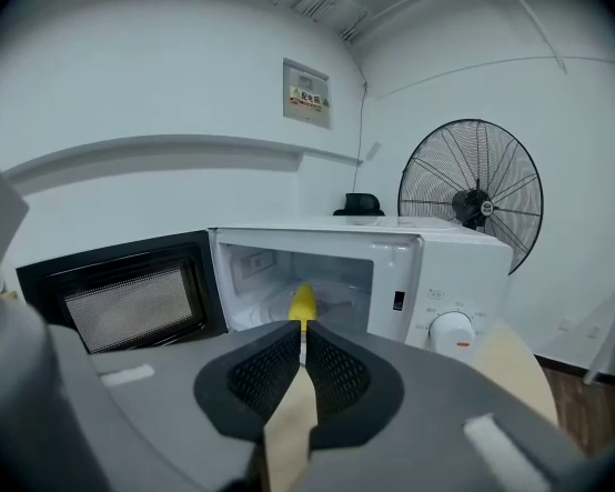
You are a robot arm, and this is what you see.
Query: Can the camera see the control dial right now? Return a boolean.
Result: true
